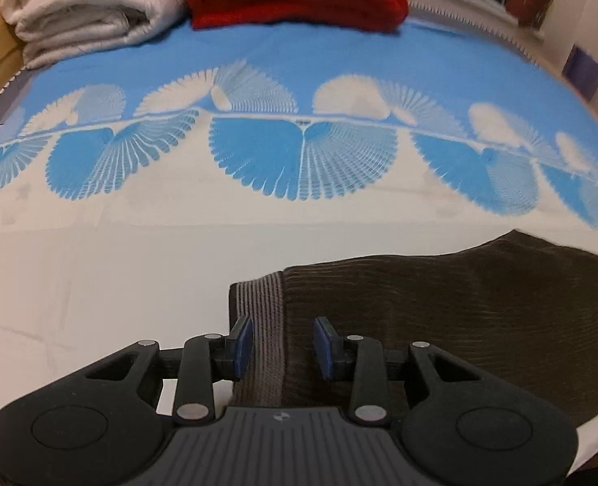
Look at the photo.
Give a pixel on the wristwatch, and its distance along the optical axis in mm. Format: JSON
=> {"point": null, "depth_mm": null}
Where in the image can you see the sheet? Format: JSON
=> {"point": [129, 272]}
